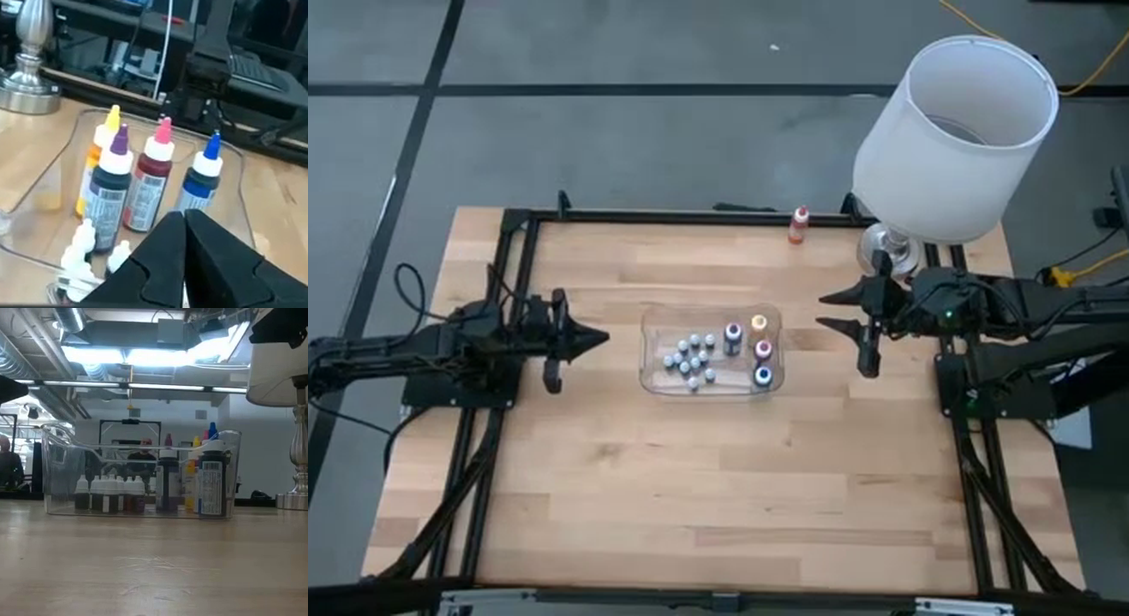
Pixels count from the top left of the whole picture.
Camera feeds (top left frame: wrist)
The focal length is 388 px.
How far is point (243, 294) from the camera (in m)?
0.06
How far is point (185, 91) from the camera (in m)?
0.73
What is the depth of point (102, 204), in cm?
34.2
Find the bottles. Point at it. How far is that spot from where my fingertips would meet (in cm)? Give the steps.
Where the fingertips would meet: pixel (186, 227), depth ≈ 11.0 cm
Bottles: pixel (153, 175), depth ≈ 38.2 cm
Forward = object depth - fingertip depth = 38.2 - 11.0 = 27.2 cm
Right of the fingertips ≈ -0.7 cm
Down from the fingertips ≈ -0.5 cm
Distance = √(forward² + right² + down²) = √(27.2² + (-0.7)² + (-0.5)²) = 27.2 cm
